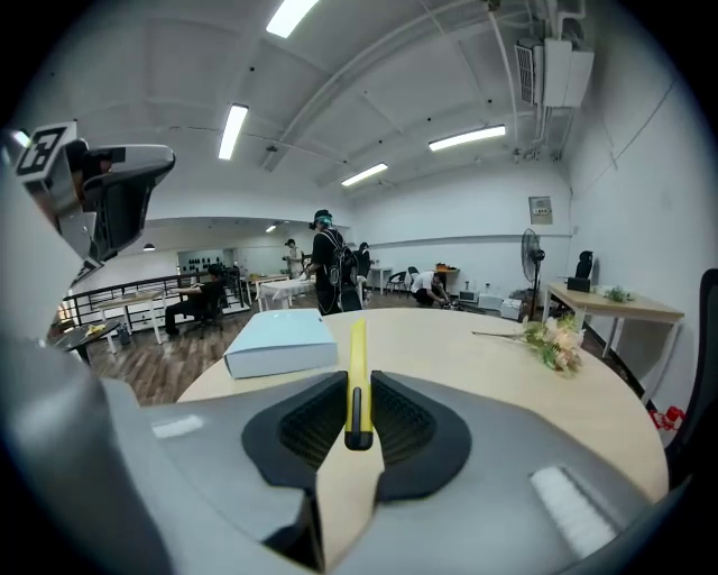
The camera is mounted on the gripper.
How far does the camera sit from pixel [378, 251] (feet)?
Maybe 17.5 feet.
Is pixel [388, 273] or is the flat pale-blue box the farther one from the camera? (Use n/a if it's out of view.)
Pixel [388, 273], it's more distant.
